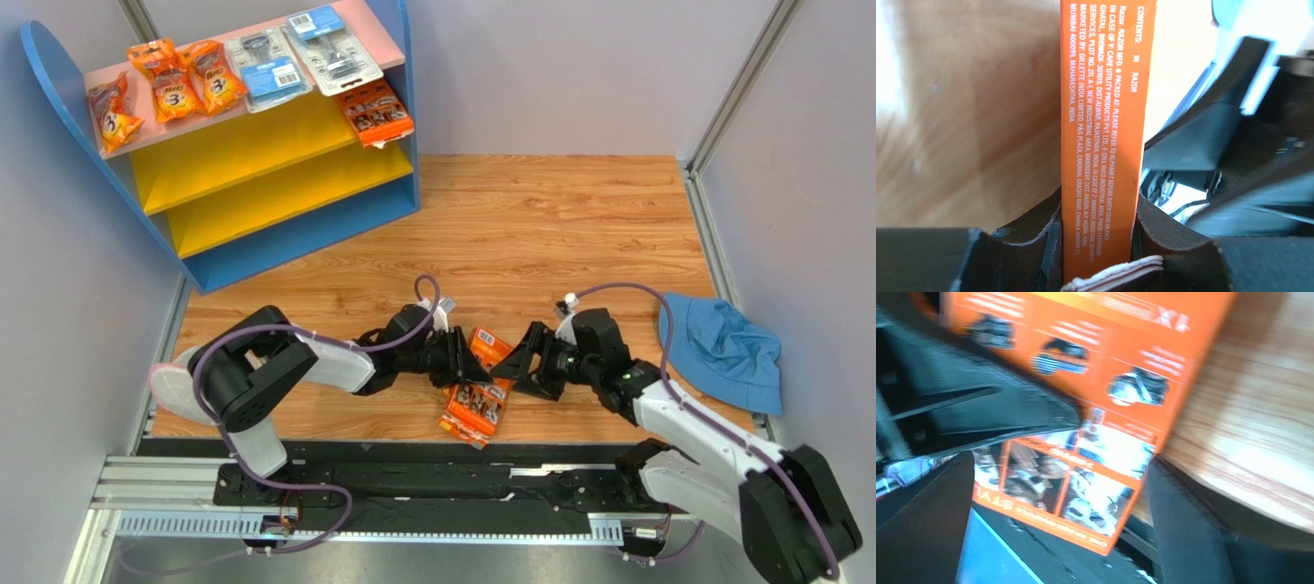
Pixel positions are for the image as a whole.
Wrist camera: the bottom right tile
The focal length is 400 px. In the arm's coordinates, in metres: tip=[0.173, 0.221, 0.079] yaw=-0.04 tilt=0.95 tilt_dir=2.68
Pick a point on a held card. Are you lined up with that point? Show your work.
Held card: pixel (1105, 300)
Where the gripper would land if lowered vertically: (1116, 429)
Error right in the picture ≈ -0.004 m
Error up in the picture ≈ 0.053 m
Picture right, in the arm's axes = (cos(yaw), sin(yaw)) = (cos(-0.04), sin(-0.04)) = (0.999, -0.040)
Picture up, in the arm's axes = (-sin(yaw), cos(yaw)) = (0.040, 0.999)
Move = error right × picture right + error up × picture up = -0.004 × (0.999, -0.040) + 0.053 × (0.040, 0.999) = (-0.002, 0.053) m
Goal = tip + move = (0.173, 0.221) + (-0.002, 0.053) = (0.171, 0.274) m
Distance to move = √((-0.002)² + 0.053²) = 0.053 m
Lined up (within 0.02 m)? 0.053 ≥ 0.02, so no
